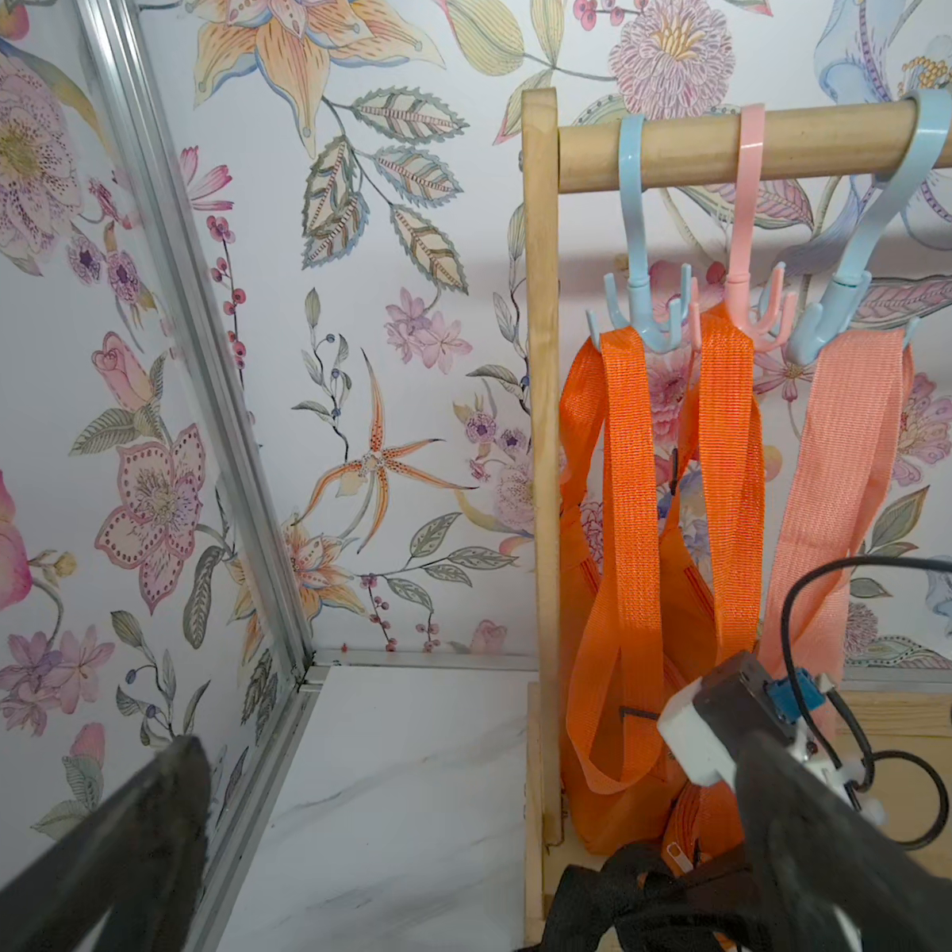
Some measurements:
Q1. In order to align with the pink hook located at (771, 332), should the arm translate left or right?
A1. Right

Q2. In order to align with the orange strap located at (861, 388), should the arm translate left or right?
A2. Right

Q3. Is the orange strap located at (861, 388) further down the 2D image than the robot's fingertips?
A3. No

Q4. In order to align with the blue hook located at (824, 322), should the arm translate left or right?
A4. Right

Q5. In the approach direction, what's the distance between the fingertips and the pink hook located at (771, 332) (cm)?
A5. ~23.0cm

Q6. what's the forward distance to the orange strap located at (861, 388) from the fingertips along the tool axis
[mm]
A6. ~211mm

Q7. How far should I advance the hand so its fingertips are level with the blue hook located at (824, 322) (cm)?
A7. ~23.8cm

